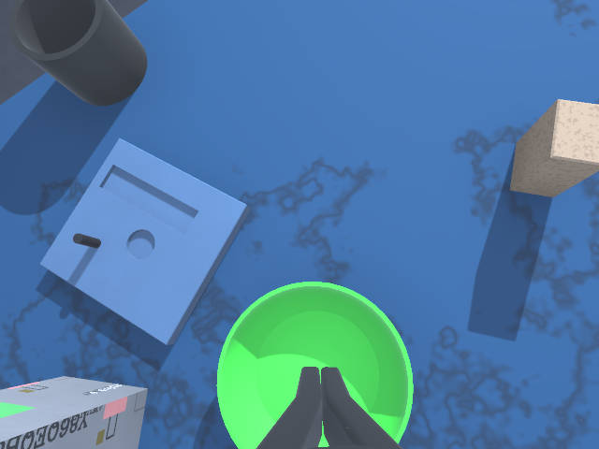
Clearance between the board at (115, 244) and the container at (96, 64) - 3.0 centimetres
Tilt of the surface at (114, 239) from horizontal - 0 degrees
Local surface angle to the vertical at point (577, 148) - 90 degrees
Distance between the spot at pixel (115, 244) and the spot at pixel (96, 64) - 10.2 centimetres
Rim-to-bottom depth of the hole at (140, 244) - 0.3 centimetres
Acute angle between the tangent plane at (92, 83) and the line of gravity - 0 degrees
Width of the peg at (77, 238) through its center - 0.6 centimetres
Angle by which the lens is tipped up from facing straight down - 14 degrees
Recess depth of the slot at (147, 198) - 0.3 centimetres
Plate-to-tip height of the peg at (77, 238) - 1.7 centimetres
